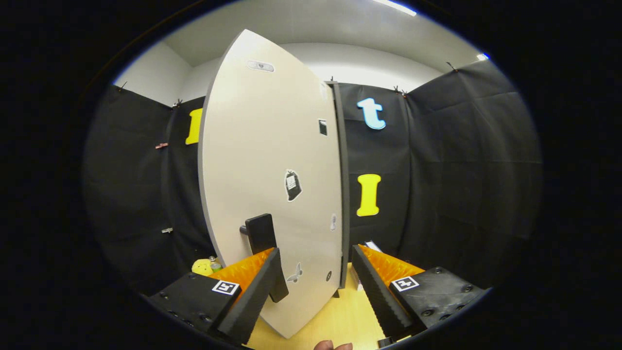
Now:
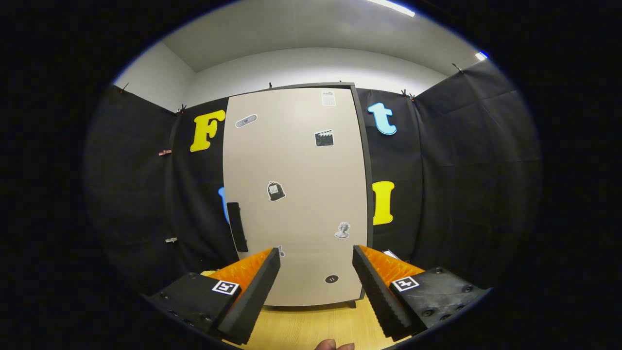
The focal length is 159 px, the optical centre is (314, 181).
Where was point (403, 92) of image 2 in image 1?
[395, 88]
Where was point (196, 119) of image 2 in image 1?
[192, 113]
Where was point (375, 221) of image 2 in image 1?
[360, 213]
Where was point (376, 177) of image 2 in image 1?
[361, 169]
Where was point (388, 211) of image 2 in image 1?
[374, 203]
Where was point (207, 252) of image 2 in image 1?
[201, 241]
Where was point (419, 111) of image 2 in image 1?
[410, 107]
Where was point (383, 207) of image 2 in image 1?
[368, 199]
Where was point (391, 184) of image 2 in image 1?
[378, 177]
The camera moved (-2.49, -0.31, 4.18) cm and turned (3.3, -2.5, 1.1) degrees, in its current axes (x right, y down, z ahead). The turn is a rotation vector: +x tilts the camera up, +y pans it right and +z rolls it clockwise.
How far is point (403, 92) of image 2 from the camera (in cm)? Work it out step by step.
Match in image 1: (395, 88)
Lens distortion: too large to triangulate
Depth by eye ≈ 91.0 cm
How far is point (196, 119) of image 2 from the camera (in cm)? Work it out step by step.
Match in image 1: (192, 113)
Lens distortion: too large to triangulate
Depth by eye ≈ 69.2 cm
